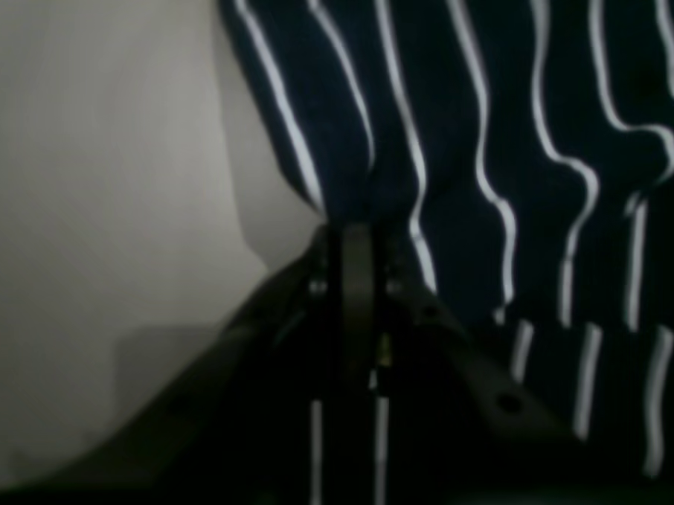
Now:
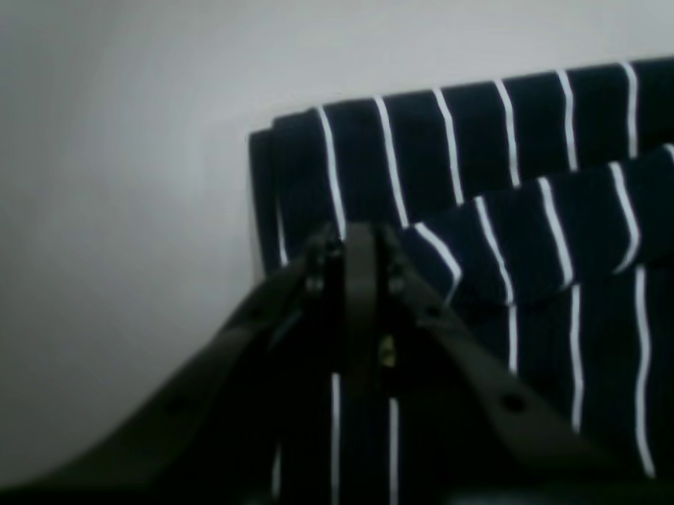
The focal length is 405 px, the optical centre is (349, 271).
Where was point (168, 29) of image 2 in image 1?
out of view
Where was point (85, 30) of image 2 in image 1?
out of view
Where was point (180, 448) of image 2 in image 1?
on the gripper
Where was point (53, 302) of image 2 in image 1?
out of view
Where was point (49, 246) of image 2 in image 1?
out of view
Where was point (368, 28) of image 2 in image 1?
out of view
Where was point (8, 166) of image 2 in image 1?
out of view
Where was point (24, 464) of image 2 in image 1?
out of view
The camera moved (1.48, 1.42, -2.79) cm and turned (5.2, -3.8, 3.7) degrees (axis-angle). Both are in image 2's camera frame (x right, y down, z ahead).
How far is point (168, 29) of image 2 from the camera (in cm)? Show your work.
Match in image 1: out of view, so can't triangulate
Estimated depth ≈ 19.5 cm
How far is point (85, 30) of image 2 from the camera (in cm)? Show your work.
Match in image 1: out of view, so can't triangulate
Estimated depth ≈ 19.5 cm
